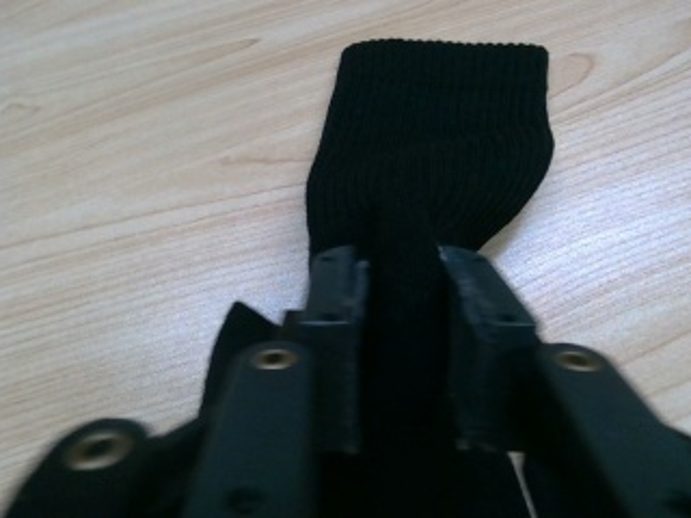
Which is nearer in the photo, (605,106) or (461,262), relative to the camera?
(461,262)

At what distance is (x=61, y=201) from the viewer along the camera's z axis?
169mm

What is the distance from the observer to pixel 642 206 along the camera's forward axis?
14.3 cm

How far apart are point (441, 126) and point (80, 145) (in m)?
0.14

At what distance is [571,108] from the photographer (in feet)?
0.53

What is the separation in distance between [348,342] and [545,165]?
0.329 feet

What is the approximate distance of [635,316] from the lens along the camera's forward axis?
0.13 m

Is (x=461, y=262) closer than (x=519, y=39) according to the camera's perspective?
Yes

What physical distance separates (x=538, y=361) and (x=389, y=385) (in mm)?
30

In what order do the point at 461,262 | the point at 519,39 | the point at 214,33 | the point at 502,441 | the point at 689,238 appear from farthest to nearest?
the point at 214,33 → the point at 519,39 → the point at 689,238 → the point at 461,262 → the point at 502,441

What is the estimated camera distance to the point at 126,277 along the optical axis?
0.499 feet

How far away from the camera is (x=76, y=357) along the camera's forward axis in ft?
0.47

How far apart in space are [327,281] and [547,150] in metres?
0.10

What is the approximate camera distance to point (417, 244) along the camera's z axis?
4.04 inches

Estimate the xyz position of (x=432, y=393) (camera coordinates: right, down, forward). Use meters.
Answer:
(0.017, 0.026, 0.089)

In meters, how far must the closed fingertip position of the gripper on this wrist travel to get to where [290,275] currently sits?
0.04

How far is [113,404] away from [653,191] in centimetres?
17.5

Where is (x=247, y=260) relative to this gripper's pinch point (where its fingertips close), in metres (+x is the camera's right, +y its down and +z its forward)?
(-0.043, -0.007, 0.037)

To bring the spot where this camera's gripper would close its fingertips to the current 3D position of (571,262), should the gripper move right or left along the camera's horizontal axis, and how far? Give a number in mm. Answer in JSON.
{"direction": "right", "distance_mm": 56}

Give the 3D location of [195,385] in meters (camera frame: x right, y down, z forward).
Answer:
(-0.042, 0.035, 0.130)

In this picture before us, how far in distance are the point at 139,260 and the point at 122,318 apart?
0.066ft

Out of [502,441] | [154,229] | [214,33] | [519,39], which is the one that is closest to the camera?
[502,441]

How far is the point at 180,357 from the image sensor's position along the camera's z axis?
0.14m

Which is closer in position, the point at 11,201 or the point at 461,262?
the point at 461,262

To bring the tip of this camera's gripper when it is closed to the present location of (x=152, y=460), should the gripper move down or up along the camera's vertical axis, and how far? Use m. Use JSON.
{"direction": "down", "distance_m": 0.017}

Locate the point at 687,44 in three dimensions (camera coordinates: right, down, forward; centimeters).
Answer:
(12.7, -7.9, 17.0)

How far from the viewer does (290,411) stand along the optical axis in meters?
0.06
